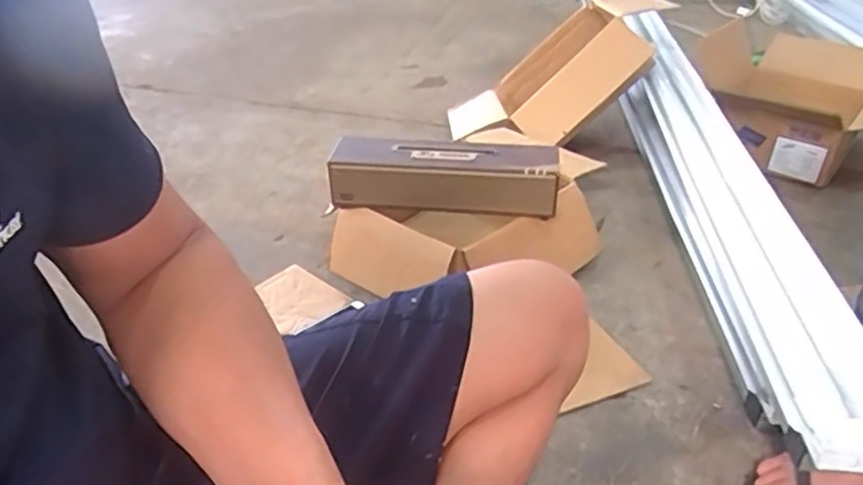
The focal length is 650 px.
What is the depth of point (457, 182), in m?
1.053
